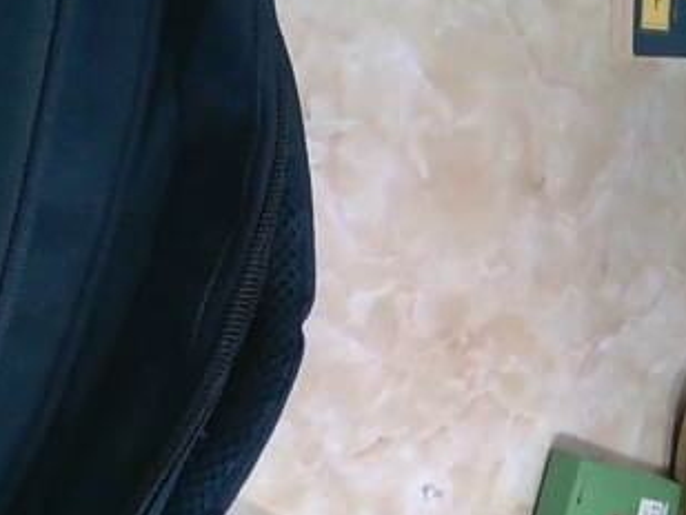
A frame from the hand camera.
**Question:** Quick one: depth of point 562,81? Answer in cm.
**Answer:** 42.6 centimetres.

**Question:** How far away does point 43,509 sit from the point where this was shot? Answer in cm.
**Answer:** 20.6 centimetres.

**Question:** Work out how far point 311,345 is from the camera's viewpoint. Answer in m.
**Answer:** 0.333 metres.

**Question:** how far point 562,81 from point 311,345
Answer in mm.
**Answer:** 192 millimetres.

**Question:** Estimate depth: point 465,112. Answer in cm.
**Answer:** 37.8 centimetres.

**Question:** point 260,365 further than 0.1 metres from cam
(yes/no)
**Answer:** Yes.

